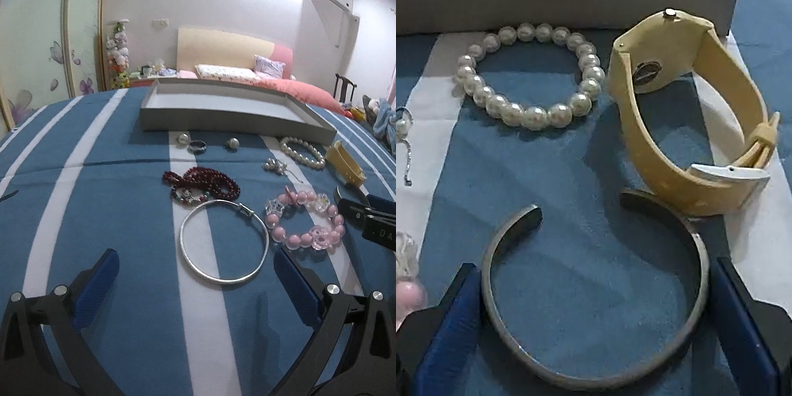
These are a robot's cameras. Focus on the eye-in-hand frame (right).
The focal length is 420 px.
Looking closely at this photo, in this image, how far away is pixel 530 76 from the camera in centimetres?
18.3

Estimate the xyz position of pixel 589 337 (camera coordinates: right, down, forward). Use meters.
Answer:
(-0.001, 0.040, 0.117)

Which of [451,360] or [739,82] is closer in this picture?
[451,360]

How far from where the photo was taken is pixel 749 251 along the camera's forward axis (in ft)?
0.427

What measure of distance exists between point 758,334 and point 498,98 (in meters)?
0.131

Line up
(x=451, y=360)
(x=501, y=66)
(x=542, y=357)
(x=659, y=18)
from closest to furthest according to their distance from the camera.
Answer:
1. (x=451, y=360)
2. (x=542, y=357)
3. (x=659, y=18)
4. (x=501, y=66)

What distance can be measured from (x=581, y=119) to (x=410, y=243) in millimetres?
81

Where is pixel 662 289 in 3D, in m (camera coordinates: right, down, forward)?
(0.021, 0.028, 0.125)

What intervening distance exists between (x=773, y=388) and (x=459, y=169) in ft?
0.419

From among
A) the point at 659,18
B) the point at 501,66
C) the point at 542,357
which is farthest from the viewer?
the point at 501,66

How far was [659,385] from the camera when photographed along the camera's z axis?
10.8cm

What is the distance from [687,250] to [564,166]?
54 mm

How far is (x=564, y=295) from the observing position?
0.409 ft

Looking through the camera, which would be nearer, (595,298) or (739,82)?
(595,298)

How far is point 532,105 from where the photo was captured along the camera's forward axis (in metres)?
0.172

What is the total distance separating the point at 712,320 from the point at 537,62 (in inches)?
5.44

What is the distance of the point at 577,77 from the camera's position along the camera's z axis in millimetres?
181

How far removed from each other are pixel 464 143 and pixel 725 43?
0.444ft

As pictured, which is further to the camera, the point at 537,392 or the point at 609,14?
the point at 609,14

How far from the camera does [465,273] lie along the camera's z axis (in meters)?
0.116

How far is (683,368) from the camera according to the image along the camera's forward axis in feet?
0.363

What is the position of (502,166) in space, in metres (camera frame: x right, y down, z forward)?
(-0.034, -0.012, 0.153)

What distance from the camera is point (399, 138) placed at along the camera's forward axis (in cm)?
16.3
